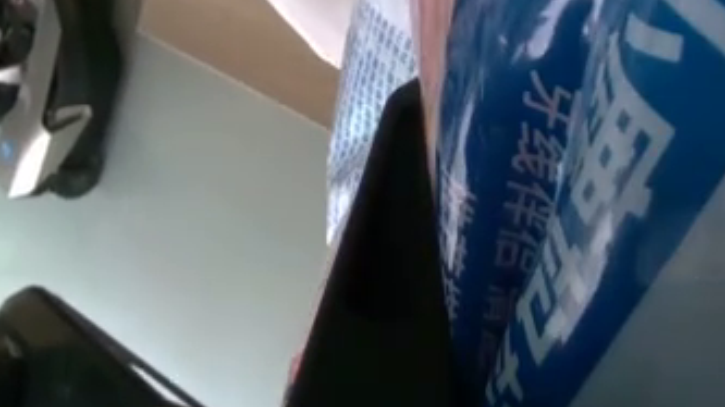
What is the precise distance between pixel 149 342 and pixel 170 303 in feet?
0.428

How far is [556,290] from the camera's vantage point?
63 mm

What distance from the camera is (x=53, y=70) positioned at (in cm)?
189.9

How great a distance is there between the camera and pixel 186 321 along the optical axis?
186.9 cm

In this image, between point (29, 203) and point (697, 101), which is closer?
point (697, 101)

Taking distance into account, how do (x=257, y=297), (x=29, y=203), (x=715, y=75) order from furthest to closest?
1. (x=29, y=203)
2. (x=257, y=297)
3. (x=715, y=75)

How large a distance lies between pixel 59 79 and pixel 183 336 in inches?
29.53

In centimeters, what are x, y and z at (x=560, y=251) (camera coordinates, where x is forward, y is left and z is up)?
(6.2, -1.7, -0.4)

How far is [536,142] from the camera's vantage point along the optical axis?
0.209 ft

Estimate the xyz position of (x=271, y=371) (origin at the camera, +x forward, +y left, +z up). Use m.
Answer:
(1.677, 0.204, -0.379)

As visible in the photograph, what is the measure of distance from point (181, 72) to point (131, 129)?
10.05 inches

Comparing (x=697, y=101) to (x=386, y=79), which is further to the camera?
(x=386, y=79)

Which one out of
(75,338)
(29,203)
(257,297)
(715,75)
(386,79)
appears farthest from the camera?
(29,203)

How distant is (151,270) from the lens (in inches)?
77.29

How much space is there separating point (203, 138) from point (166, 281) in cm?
39.1

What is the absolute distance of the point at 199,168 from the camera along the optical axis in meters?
1.864

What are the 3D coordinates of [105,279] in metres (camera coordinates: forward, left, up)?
(2.082, 0.718, -0.211)

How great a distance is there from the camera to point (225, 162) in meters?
1.808

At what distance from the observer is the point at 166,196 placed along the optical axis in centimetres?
193.5

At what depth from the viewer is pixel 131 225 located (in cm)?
201.9

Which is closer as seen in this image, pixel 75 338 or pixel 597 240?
pixel 597 240

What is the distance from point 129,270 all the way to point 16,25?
0.756m

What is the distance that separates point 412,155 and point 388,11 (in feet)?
0.120
